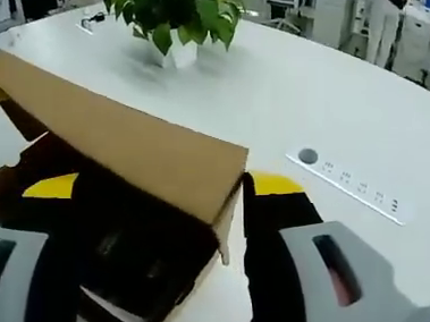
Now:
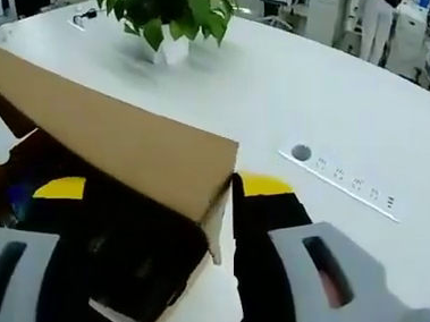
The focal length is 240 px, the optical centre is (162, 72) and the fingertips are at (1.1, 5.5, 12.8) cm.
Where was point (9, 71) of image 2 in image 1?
[19, 77]
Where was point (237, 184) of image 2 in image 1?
[248, 184]
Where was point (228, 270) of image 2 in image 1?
[237, 270]
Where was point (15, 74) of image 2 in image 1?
[25, 79]
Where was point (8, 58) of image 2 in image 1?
[18, 63]
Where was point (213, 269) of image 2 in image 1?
[222, 269]
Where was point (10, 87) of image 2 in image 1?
[21, 92]
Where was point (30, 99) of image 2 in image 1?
[40, 104]
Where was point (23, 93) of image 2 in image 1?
[33, 98]
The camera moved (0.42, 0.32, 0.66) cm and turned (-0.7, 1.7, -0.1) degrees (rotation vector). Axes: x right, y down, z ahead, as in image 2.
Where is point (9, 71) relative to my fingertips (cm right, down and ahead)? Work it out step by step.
Match in image 1: (19, 77)
Lens distortion: too large to triangulate
Depth ≈ 18.2 cm
Right of the camera ≈ -13.6 cm
Down from the camera ≈ 0.0 cm
From the fingertips = (right, down, depth) − fingertips = (-13.6, 0.0, 18.2) − (1.1, 5.5, 12.8) = (-14.7, -5.5, 5.4) cm
Would closing now pinch that exact spot? no
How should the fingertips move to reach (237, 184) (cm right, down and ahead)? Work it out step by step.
Match in image 1: (248, 184)
Lens distortion: too large to triangulate
Depth ≈ 9.6 cm
Right of the camera ≈ 3.4 cm
Down from the camera ≈ 5.1 cm
From the fingertips = (right, down, depth) − fingertips = (3.4, 5.1, 9.6) − (1.1, 5.5, 12.8) = (2.3, -0.4, -3.2) cm
Would closing now pinch that exact spot? maybe
